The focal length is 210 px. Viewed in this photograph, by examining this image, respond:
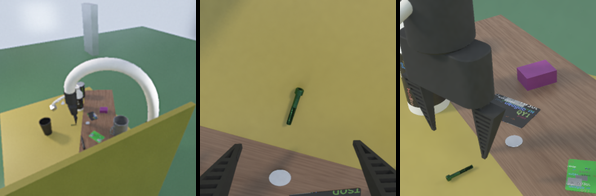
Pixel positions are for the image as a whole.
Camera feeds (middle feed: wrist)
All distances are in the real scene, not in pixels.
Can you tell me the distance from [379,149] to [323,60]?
0.386ft

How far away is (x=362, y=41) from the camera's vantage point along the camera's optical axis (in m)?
0.17

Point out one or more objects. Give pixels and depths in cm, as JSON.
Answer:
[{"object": "bolt", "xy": [294, 104], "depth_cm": 18.8}, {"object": "coin", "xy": [279, 177], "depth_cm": 23.1}]

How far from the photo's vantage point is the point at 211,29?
0.533 ft

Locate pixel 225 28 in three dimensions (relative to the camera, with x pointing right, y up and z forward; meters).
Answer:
(-0.056, 0.054, 0.163)

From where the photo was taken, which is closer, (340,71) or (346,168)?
(340,71)

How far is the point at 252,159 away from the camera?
0.22m

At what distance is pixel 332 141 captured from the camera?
0.709 ft

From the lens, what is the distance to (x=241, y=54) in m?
0.17

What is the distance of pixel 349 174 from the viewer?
0.24 meters

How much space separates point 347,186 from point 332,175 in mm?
28

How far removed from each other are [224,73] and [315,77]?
78 mm

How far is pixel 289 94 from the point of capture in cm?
19.0

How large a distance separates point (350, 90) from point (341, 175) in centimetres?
10.6

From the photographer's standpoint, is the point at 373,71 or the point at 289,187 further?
the point at 289,187

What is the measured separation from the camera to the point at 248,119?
200mm

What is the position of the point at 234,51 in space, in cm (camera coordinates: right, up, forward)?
(-5.2, 3.8, 17.1)
